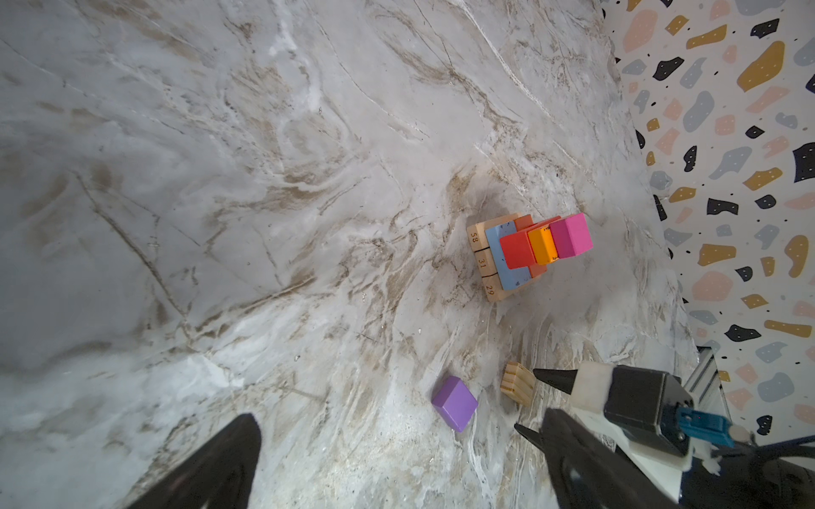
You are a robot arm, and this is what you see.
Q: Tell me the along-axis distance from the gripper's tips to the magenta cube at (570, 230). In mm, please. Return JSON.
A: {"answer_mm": 158}
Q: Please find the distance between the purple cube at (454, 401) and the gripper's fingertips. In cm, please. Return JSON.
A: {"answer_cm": 16.6}
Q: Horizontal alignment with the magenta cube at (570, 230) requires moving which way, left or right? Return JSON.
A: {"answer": "right"}
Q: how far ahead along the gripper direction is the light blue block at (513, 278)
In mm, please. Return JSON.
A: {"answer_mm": 185}
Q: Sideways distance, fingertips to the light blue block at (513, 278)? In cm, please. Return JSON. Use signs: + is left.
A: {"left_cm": -10.9}
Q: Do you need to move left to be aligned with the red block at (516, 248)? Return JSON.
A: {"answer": false}
